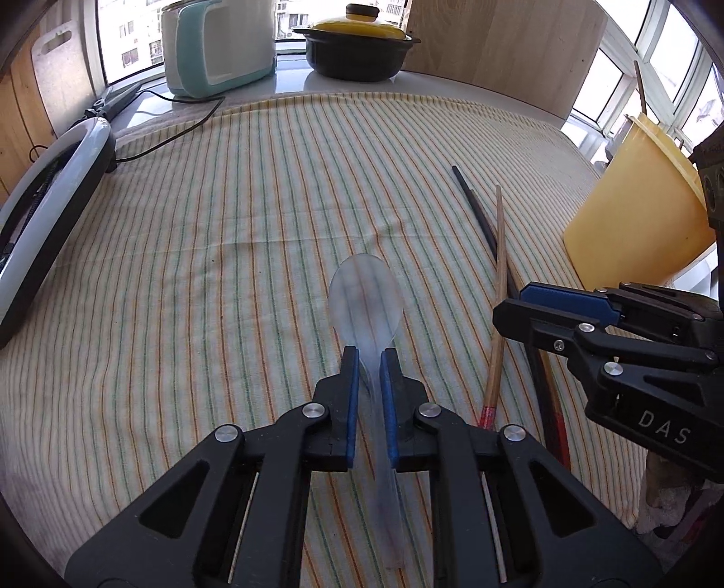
Operator: What's the range from the camera to the spoon at column 365, row 299? (in centimetres)
Robot: 14.3 cm.
Operator: What's the range from the camera to the point at column 261, row 147? (in centimetres)
Robot: 20.0 cm.
Operator: What's the range from the camera to the counter at column 136, row 317? (in centimetres)
Robot: 11.5 cm.
Operator: What's the range from the camera to the cooker at column 350, row 56? (in centimetres)
Robot: 28.4 cm.
